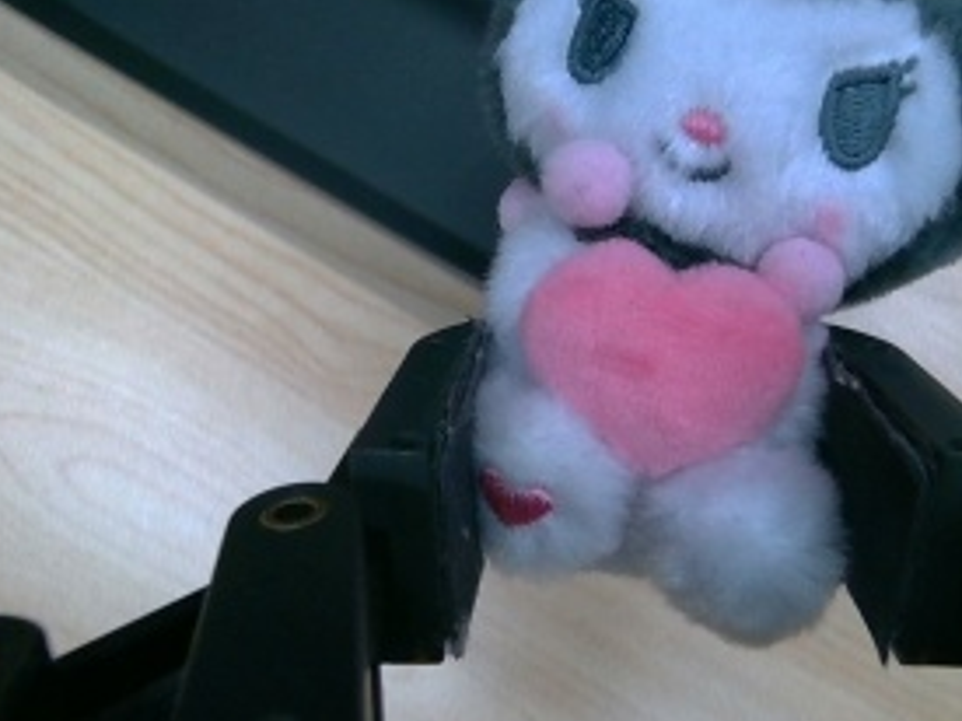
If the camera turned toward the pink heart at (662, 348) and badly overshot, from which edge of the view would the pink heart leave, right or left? Left.
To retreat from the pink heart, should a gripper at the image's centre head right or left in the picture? Left.
